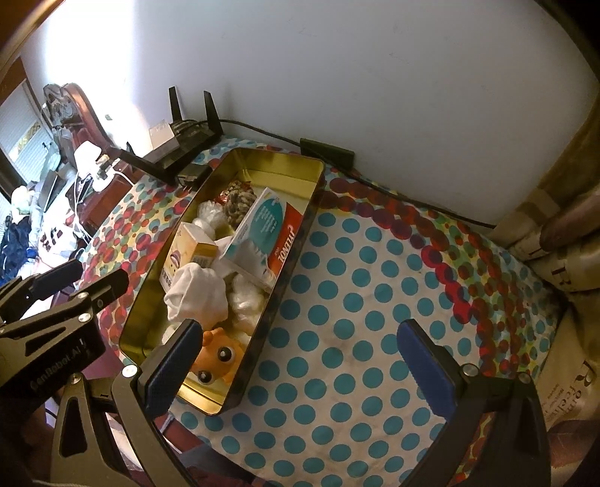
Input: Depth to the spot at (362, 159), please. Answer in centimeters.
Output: The spot at (362, 159) sits about 34.1 cm away.
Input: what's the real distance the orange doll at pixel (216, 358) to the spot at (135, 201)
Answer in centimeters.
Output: About 36.7 cm, straight-line.
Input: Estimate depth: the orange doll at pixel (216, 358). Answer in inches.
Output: It's about 6.9 in away.
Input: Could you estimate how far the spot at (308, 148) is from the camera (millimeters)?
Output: Depth: 366 mm.
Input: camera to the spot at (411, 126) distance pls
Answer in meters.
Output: 0.250 m, roughly.
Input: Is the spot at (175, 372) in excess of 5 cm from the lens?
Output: yes
